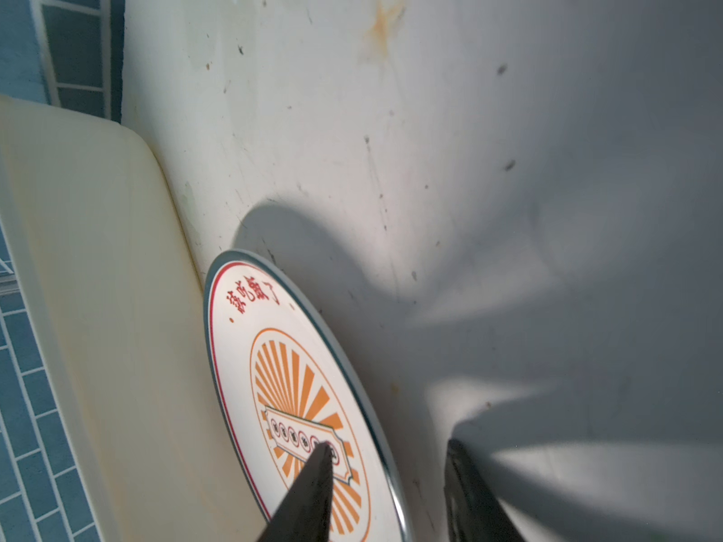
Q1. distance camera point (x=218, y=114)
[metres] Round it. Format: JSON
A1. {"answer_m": 0.17}

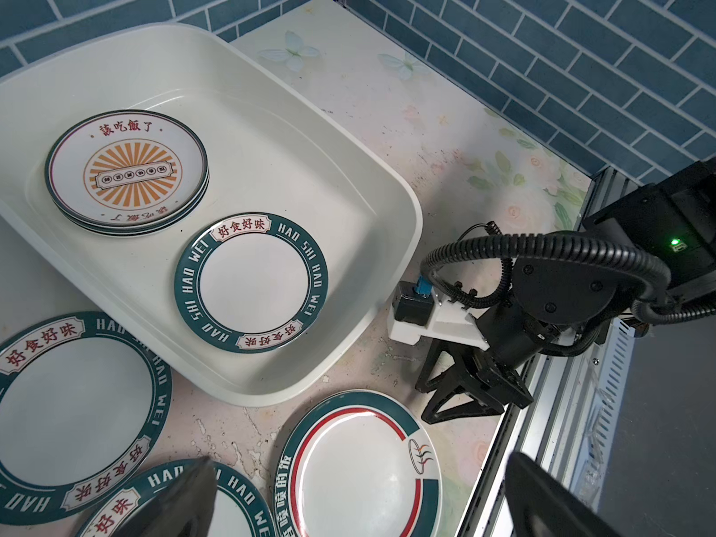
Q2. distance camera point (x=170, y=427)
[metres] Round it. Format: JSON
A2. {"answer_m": 0.31}

